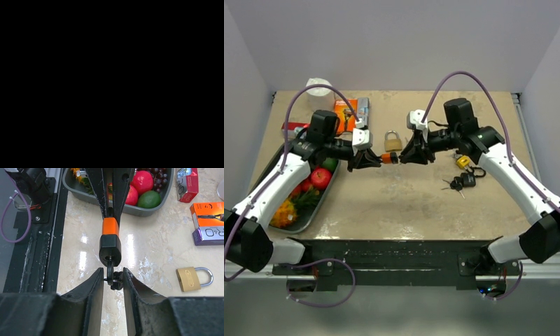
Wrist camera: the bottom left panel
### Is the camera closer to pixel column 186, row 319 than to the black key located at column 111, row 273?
Yep.

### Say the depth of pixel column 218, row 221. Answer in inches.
17.4 inches from the camera.

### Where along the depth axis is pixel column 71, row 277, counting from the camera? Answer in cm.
The depth is 41.2 centimetres.

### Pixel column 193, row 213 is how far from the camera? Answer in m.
0.468 metres, roughly.

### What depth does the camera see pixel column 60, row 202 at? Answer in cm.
I'd say 50.3 centimetres.

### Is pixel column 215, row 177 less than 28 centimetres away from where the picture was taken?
Nope.

